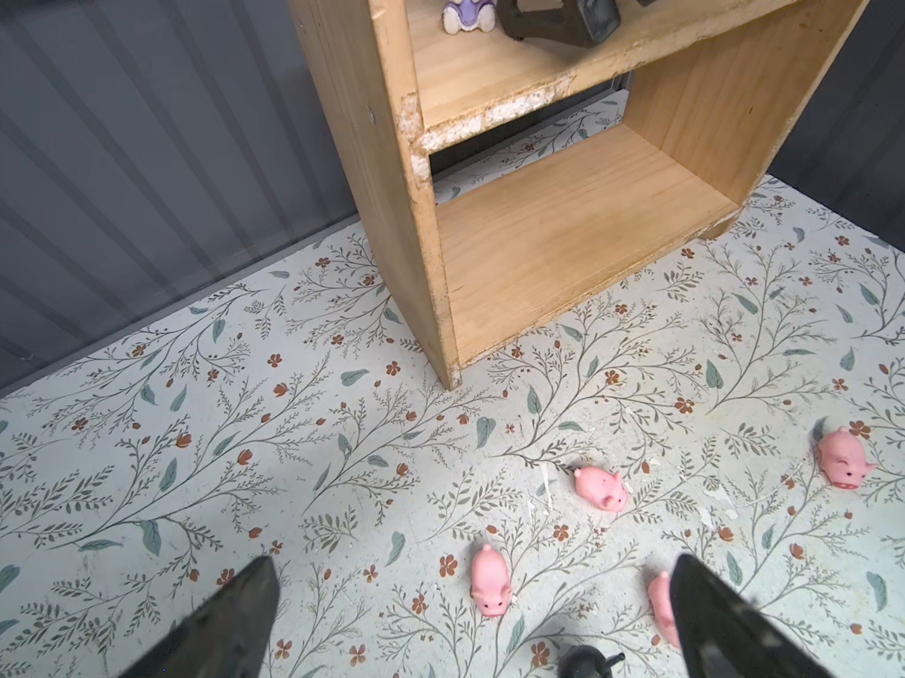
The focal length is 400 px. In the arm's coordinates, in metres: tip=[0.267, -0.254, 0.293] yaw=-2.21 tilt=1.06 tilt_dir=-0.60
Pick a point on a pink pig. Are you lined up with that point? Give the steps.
Pink pig: at (845, 465)
Spot straight below the gripper: (493, 619)
Error right in the picture ≈ 0.318 m
Error up in the picture ≈ 0.104 m
Picture right, in the arm's axes = (cos(yaw), sin(yaw)) = (cos(-2.21), sin(-2.21)) = (-0.597, -0.803)
Picture up, in the arm's axes = (-sin(yaw), cos(yaw)) = (0.803, -0.597)
Move = error right × picture right + error up × picture up = 0.318 × (-0.597, -0.803) + 0.104 × (0.803, -0.597) = (-0.106, -0.317) m
Goal = tip + move = (0.267, -0.254) + (-0.106, -0.317) = (0.161, -0.571) m
Length of the move = √((-0.106)² + (-0.317)²) = 0.334 m
Lined up (within 0.02 m)? 0.334 ≥ 0.02, so no
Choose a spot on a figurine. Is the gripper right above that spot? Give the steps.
Figurine: at (599, 485)
Spot straight below the gripper: (493, 619)
Error right in the picture ≈ 0.098 m
Error up in the picture ≈ 0.093 m
Picture right, in the arm's axes = (cos(yaw), sin(yaw)) = (cos(-2.21), sin(-2.21)) = (-0.597, -0.803)
Picture up, in the arm's axes = (-sin(yaw), cos(yaw)) = (0.803, -0.597)
Move = error right × picture right + error up × picture up = 0.098 × (-0.597, -0.803) + 0.093 × (0.803, -0.597) = (0.016, -0.134) m
Goal = tip + move = (0.267, -0.254) + (0.016, -0.134) = (0.283, -0.388) m
Length of the move = √(0.016² + (-0.134)²) = 0.135 m
Lined up (within 0.02 m)? 0.135 ≥ 0.02, so no
